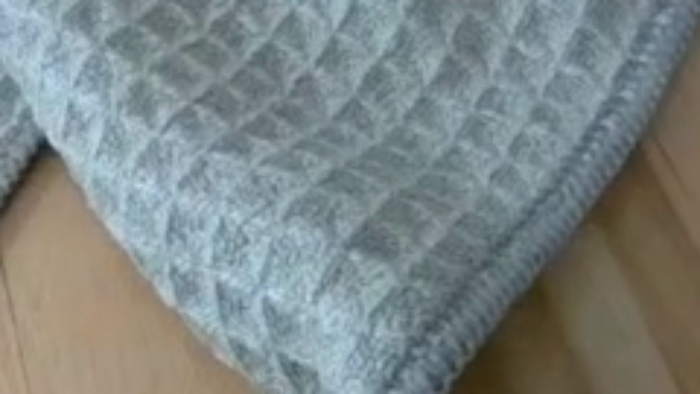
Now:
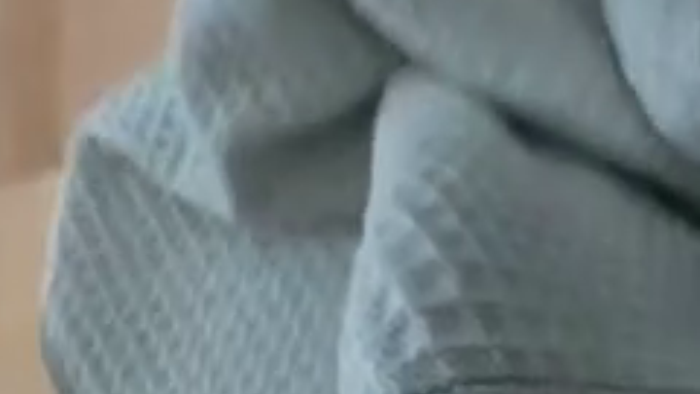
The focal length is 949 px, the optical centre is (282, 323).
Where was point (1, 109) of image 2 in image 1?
out of view
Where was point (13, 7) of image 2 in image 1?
out of view
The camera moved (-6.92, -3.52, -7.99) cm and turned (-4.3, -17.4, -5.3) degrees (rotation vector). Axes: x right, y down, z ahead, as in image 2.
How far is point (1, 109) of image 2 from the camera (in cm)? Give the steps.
In image 1: out of view, so can't triangulate
Depth by eye ≈ 32.8 cm
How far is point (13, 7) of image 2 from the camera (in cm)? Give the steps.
In image 1: out of view, so can't triangulate
Depth by eye ≈ 34.3 cm
